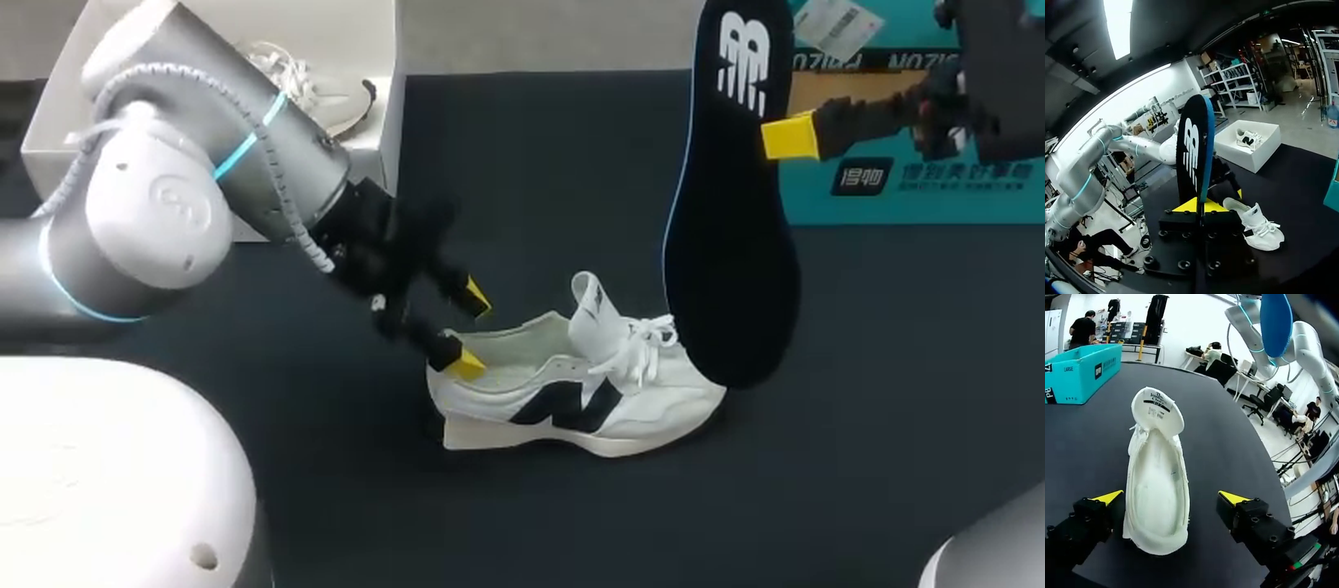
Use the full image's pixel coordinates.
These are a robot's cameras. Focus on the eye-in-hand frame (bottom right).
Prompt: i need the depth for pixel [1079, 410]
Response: 27.1cm

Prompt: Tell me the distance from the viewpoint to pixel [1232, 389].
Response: 326.0cm

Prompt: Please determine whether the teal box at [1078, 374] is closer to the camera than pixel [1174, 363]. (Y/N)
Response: Y

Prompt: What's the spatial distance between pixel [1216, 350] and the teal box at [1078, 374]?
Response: 236.5cm

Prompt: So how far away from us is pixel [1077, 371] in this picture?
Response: 21.0cm

